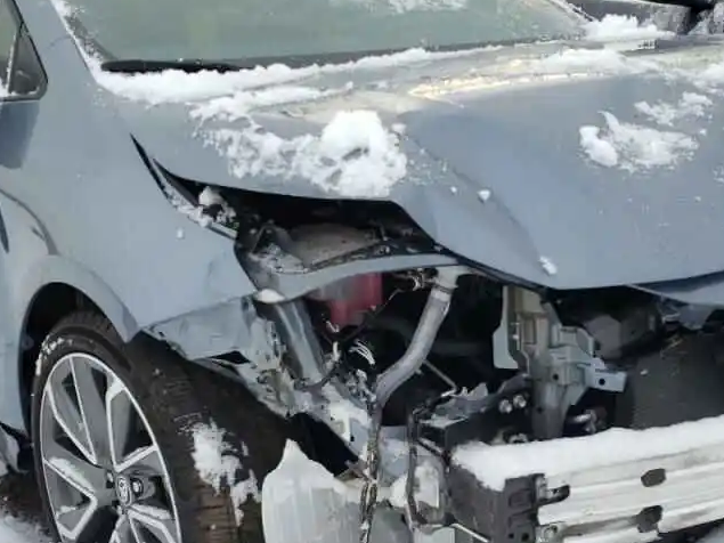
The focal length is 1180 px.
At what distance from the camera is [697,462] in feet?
6.65

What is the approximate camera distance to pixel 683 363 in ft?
7.41

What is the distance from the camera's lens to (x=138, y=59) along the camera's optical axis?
2670mm

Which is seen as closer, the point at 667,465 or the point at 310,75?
the point at 667,465

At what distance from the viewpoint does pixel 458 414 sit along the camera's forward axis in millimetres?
2063

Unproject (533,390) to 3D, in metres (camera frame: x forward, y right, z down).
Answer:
(2.15, 0.31, 0.22)

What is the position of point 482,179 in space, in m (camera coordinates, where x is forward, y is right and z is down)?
(2.06, 0.21, -0.16)

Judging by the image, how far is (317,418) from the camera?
2.21 metres

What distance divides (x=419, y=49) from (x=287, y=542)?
4.61 feet

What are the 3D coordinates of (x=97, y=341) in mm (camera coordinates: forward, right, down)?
(2527, -566, 151)

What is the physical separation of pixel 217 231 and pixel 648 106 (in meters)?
0.87

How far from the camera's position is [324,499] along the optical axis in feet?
7.12

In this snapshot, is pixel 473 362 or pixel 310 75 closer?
pixel 473 362

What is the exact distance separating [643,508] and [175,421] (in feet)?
3.08

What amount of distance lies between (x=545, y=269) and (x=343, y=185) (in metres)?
0.38

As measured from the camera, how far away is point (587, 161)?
2.12 m

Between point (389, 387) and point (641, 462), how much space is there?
45 centimetres

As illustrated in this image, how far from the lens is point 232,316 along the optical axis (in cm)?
218

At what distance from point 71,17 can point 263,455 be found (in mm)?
1129

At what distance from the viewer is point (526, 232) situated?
2.00 meters

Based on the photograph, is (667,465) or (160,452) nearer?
(667,465)
